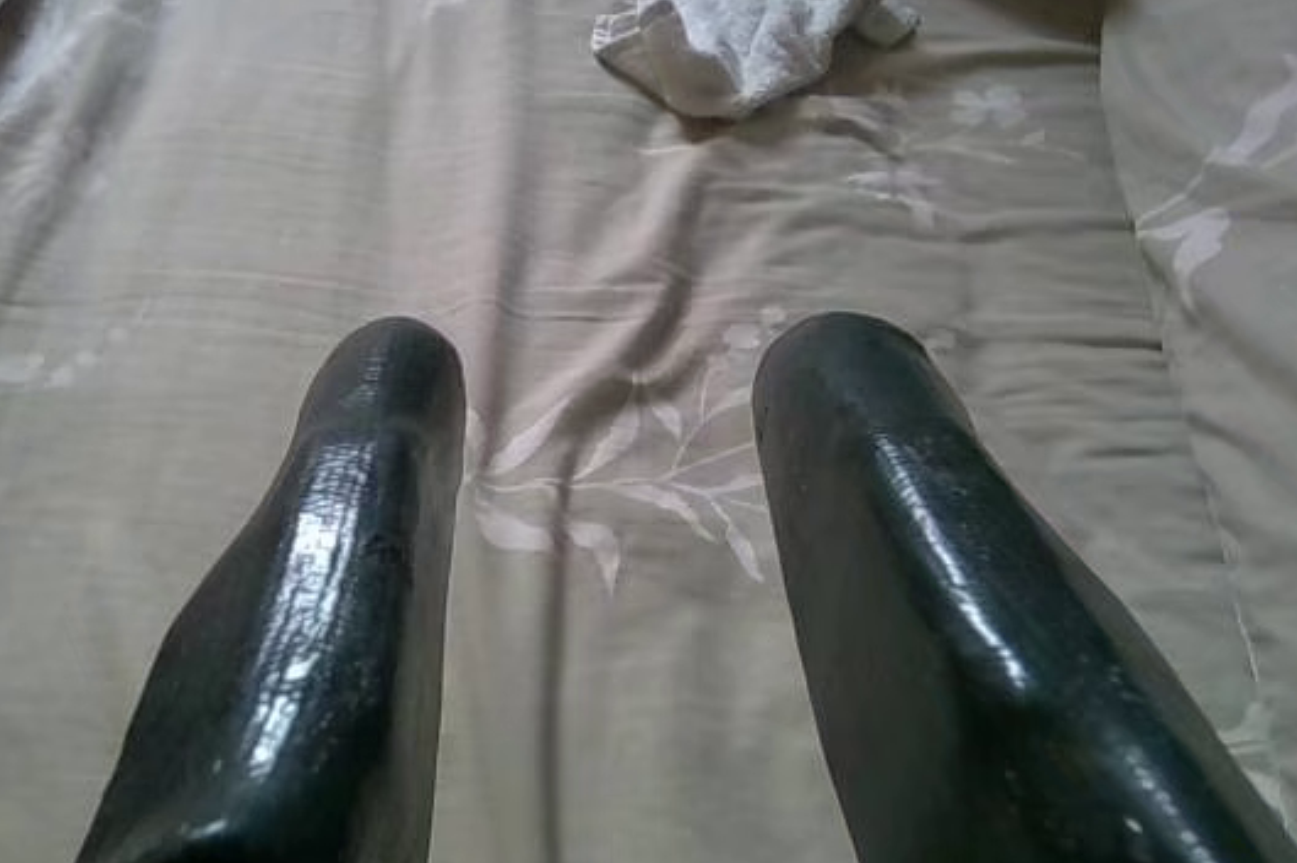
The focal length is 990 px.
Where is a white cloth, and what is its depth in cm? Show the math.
Pixel: (734, 28)
Opposite edges: (593, 37), (914, 12)
Size in the image = sqrt((914 - 593)^2 + (37 - 12)^2) = 322 px
Physical size ≈ 20.4 cm
Depth = focal length * physical size / size in the image = 990 * 20.4 / 322 = 62.7 cm
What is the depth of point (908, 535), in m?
0.068
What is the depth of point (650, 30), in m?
0.564
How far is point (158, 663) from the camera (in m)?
0.063
